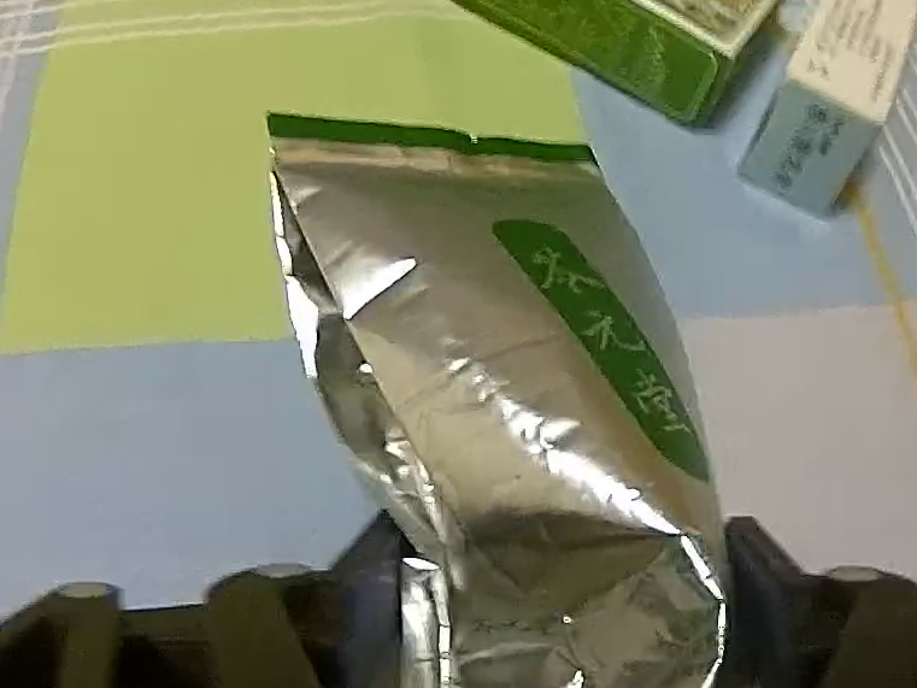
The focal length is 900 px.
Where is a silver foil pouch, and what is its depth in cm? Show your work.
Pixel: (483, 329)
Opposite edges: (364, 475), (691, 396)
Size in pixels = √((691 − 364)² + (475 − 396)²) = 336 px
Actual size ≈ 5.4 cm
Distance from the camera = focal length × actual size / size in pixels = 900 × 5.4 / 336 = 14.5 cm
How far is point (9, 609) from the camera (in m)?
0.148
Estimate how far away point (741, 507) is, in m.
0.186
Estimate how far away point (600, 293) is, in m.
0.157
